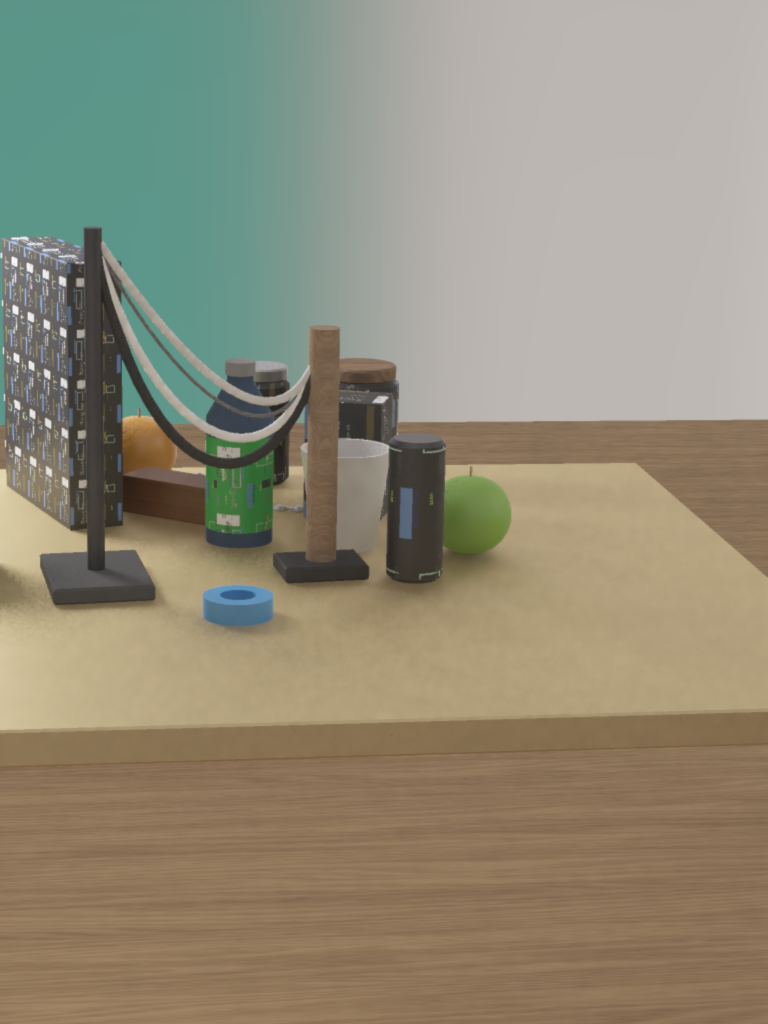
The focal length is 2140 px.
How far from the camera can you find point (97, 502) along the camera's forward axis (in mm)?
1943

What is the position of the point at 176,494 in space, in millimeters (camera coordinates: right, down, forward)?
(-213, -18, 2196)

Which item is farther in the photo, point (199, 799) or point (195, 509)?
point (199, 799)

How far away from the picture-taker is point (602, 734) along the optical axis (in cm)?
166.0

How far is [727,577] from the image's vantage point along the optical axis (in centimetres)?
204.2

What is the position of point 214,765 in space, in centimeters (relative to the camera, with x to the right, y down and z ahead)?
(-30.3, 45.3, 383.1)

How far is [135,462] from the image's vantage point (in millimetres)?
2308

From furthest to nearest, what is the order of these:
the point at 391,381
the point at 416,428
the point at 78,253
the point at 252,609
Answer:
the point at 416,428 > the point at 391,381 > the point at 78,253 > the point at 252,609

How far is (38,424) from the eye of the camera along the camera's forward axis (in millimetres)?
2212

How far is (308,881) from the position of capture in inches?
132.02

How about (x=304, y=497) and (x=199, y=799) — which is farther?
(x=199, y=799)

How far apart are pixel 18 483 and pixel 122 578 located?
398mm

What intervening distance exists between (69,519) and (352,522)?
0.293m

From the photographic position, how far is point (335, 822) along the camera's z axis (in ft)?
11.771

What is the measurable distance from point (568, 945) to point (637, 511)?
1077 mm

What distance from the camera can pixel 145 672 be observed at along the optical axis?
1728mm

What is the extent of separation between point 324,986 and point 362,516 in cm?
113.8
